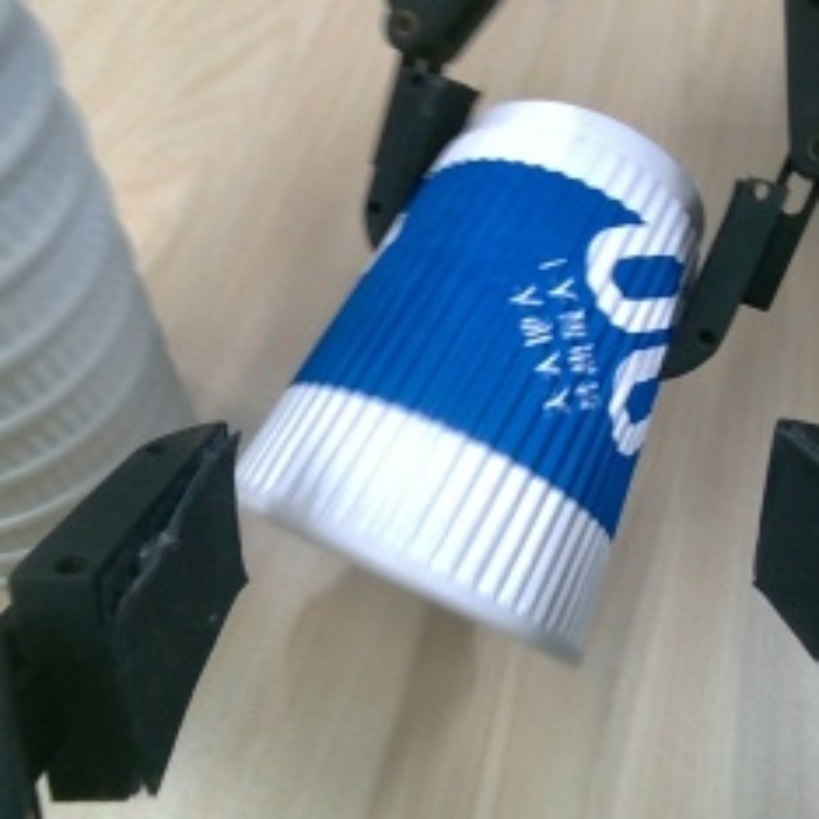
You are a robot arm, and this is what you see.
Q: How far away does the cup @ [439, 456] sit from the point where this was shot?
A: 11.5 cm
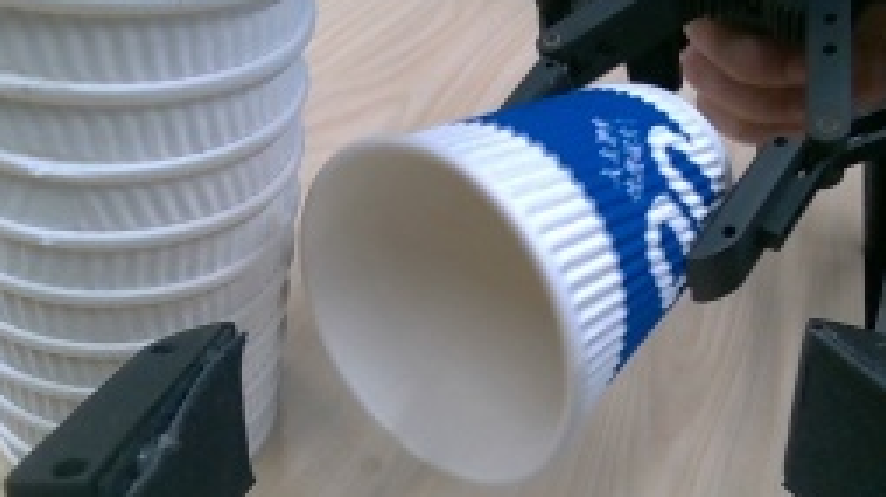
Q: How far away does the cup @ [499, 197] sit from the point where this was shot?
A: 13.0 cm
